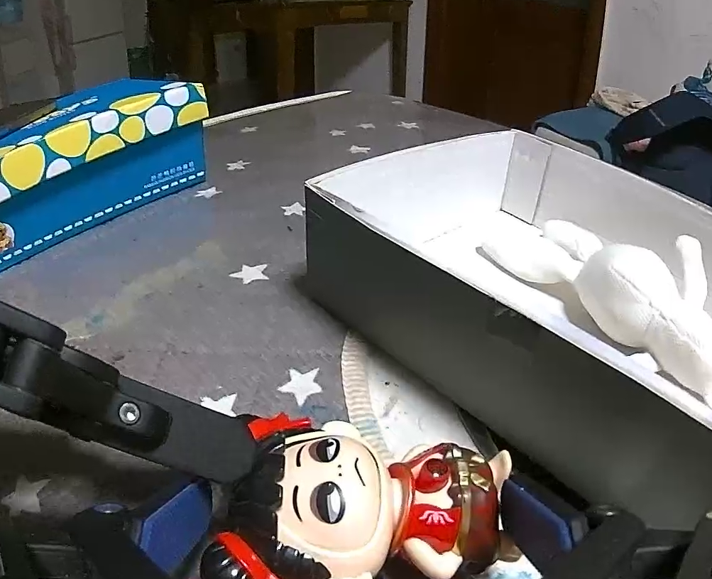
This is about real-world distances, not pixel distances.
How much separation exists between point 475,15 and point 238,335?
2488 millimetres

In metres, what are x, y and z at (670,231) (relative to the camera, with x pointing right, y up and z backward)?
(0.198, 0.042, -0.291)

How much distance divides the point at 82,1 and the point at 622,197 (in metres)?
4.430

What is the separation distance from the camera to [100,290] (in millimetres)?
312

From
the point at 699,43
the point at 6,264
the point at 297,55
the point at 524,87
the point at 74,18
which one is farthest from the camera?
the point at 74,18

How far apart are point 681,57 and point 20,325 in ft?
6.702

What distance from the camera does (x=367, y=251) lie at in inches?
9.23

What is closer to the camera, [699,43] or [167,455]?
[167,455]

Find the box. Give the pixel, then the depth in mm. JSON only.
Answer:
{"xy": [426, 302], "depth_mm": 214}

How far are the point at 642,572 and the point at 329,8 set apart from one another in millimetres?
2369

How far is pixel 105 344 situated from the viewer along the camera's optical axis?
0.265m

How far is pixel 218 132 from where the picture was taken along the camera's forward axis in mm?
595

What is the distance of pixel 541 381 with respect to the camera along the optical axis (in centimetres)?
18.0

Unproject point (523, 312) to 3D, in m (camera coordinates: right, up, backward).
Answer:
(0.058, -0.007, -0.176)

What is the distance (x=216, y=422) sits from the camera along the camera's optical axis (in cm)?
13.5

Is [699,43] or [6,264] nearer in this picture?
[6,264]

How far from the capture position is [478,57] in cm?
240.6

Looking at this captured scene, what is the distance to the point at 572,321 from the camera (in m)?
0.278
